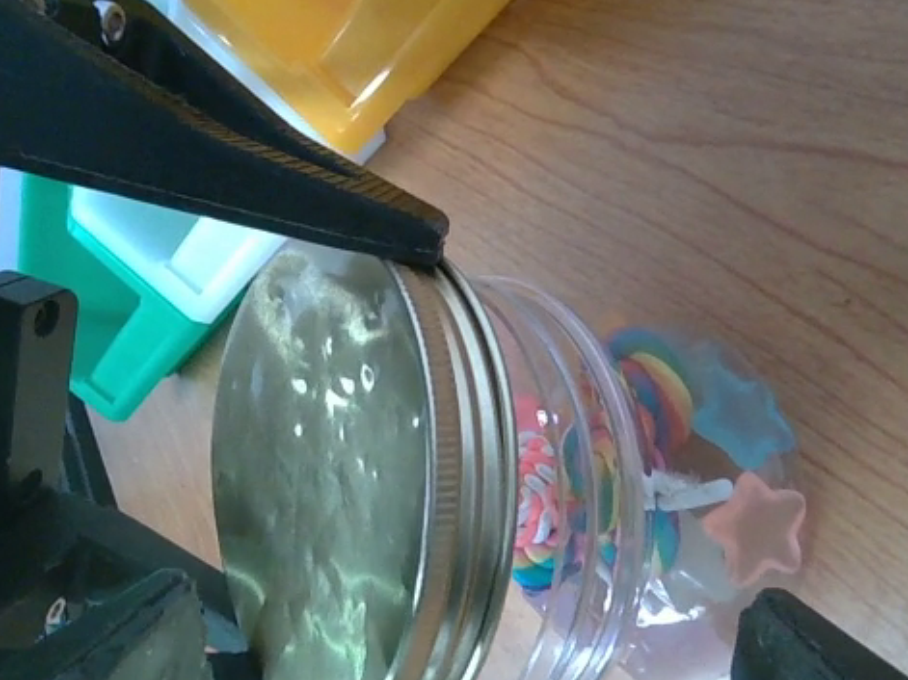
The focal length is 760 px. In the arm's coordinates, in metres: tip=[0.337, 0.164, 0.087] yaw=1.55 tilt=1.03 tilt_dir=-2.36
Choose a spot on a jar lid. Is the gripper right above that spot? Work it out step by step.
Jar lid: at (365, 440)
Going straight down, the gripper lands at: (475, 624)
Error right in the picture ~ -0.014 m
Error up in the picture ~ 0.024 m
Picture right, in the arm's axes = (cos(yaw), sin(yaw)) = (cos(1.55), sin(1.55)) = (0.021, 1.000)
Picture up, in the arm's axes = (-sin(yaw), cos(yaw)) = (-1.000, 0.021)
Move = error right * picture right + error up * picture up = -0.014 * (0.021, 1.000) + 0.024 * (-1.000, 0.021) = (-0.024, -0.013) m
New position = tip + move = (0.337, 0.164) + (-0.024, -0.013) = (0.313, 0.151) m
Length of the move = sqrt((-0.024)**2 + (-0.013)**2) = 0.027 m
Lined up (within 0.02 m)? 0.027 >= 0.02, so no
